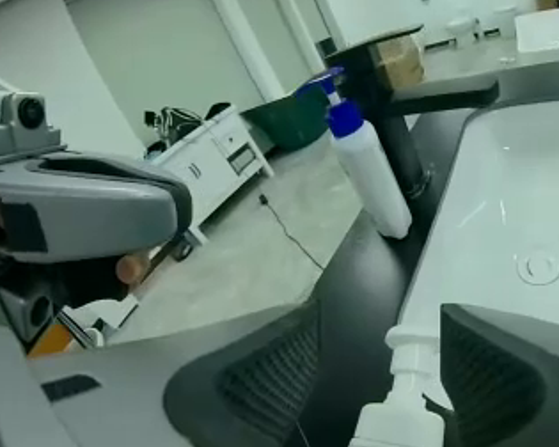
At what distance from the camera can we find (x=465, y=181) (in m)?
0.300

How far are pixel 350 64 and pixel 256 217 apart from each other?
2248 millimetres

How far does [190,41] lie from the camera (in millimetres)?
2895

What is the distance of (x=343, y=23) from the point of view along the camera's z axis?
12.480 ft

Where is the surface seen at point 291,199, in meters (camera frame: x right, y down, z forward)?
(0.103, -0.204, 2.362)

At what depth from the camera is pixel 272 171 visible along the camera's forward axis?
2954mm

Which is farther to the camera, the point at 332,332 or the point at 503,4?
the point at 503,4

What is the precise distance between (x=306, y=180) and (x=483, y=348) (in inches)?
98.00

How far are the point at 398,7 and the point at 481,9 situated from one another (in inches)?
63.32

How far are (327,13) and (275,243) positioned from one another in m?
4.111

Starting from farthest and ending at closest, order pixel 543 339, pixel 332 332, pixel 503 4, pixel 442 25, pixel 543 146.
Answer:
pixel 442 25 > pixel 503 4 > pixel 543 146 > pixel 332 332 > pixel 543 339

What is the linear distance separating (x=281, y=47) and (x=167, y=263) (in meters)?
3.203

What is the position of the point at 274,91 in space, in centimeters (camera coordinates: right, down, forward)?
(-14.7, -175.7, 343.0)

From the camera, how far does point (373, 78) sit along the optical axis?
0.221 meters

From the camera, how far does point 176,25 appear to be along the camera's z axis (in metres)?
2.762

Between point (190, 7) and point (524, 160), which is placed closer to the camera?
point (524, 160)

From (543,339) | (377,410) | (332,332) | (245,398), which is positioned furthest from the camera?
(332,332)

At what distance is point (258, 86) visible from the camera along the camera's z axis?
135.84 inches

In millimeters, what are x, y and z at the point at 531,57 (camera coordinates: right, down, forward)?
(1204, -814, 768)

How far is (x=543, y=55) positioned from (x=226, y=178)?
8.603 ft

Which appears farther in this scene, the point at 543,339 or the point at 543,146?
the point at 543,146

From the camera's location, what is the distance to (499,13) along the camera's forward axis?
8.194 feet

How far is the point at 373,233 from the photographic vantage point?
0.293 m
